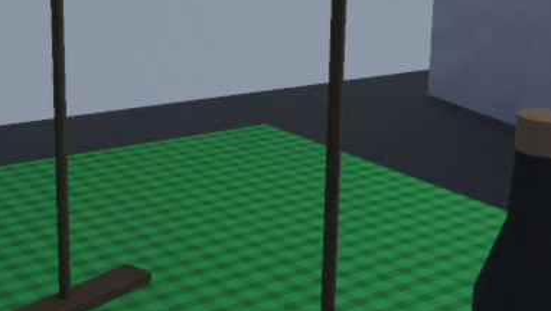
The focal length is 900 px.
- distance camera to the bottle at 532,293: 43 cm
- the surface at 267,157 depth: 117 cm
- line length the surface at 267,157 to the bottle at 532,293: 75 cm
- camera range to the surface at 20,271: 82 cm
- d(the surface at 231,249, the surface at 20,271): 19 cm
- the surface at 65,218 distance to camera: 72 cm
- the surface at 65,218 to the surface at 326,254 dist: 25 cm
